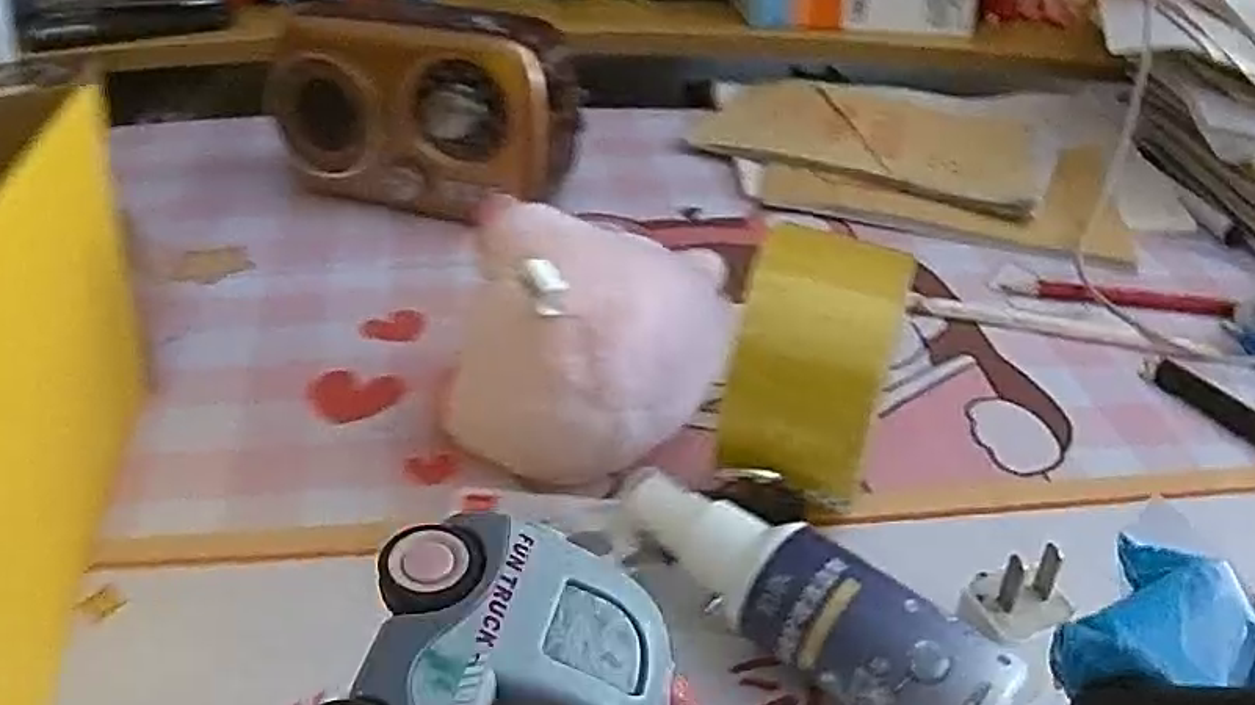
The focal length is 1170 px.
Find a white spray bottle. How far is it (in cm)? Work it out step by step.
Position in the image: (824, 619)
Opposite edges: (779, 666), (848, 550)
Size in the image = sqrt((848 - 779)^2 + (666 - 550)^2) = 135 px
Actual size ≈ 3.3 cm
Distance = focal length * actual size / size in the image = 1170 * 3.3 / 135 = 28.6 cm
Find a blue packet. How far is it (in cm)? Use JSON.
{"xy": [1172, 625], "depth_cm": 16.9}
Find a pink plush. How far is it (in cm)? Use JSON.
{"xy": [594, 351], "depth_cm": 32.3}
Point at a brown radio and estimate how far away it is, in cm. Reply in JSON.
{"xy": [419, 108], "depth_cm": 48.1}
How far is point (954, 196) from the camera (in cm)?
52.4
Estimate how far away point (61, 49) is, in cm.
62.5
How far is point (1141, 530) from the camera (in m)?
0.347
